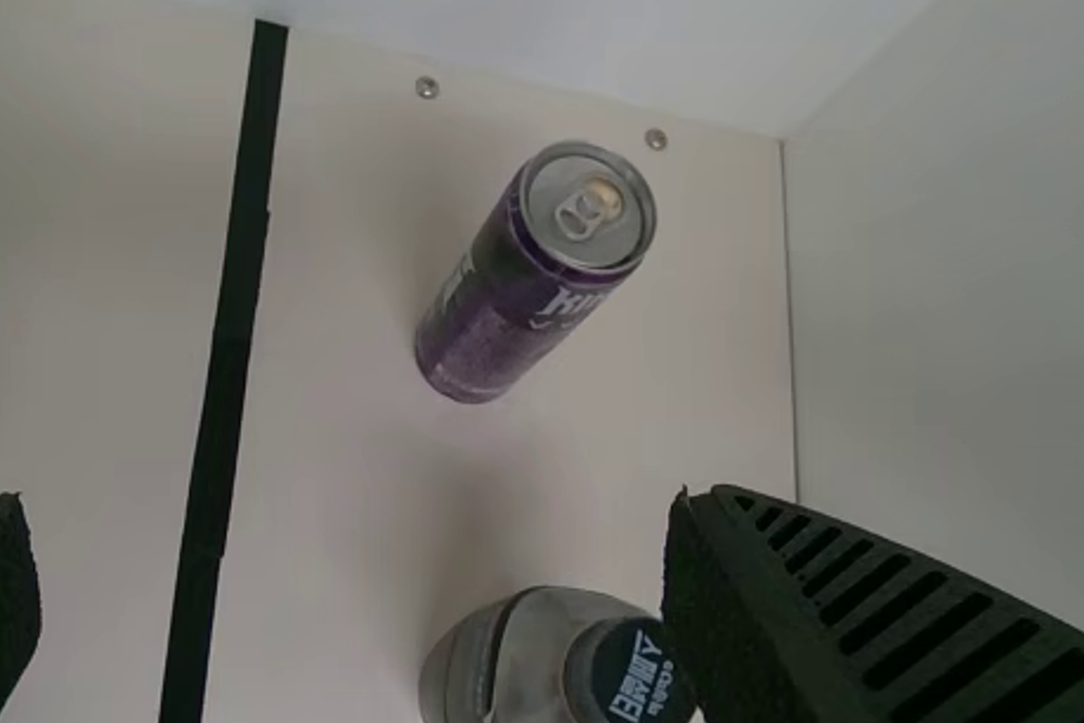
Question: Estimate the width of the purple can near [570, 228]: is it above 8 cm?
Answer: No

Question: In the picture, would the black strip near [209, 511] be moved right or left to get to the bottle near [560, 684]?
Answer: Right

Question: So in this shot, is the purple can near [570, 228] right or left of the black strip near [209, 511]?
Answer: Right

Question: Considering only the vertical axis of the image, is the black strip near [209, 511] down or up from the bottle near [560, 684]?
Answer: Up

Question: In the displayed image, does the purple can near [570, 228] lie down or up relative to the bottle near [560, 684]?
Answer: Up

